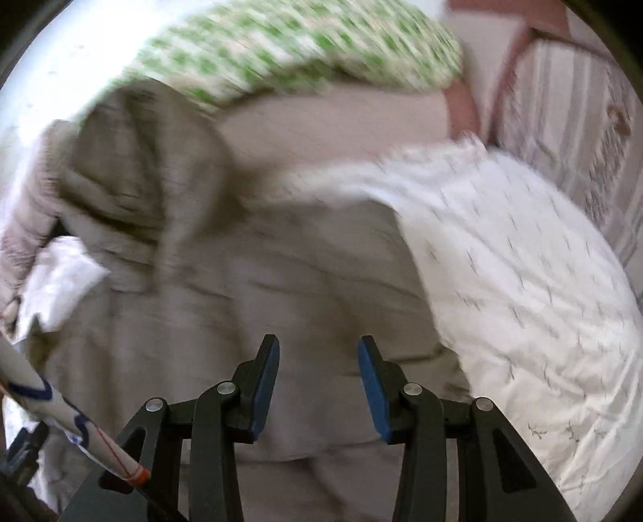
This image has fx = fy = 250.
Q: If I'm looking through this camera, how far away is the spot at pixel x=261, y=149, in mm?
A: I'd say 342 mm.
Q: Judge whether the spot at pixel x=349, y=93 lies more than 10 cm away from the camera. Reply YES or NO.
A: YES
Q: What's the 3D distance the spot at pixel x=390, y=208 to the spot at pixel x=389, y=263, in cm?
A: Looks like 5.6 cm.
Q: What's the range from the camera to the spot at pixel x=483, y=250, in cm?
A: About 22.3 cm.
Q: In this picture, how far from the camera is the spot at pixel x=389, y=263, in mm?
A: The spot at pixel x=389, y=263 sits about 171 mm away.
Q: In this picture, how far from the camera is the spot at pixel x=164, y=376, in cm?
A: Somewhere near 14.7 cm.
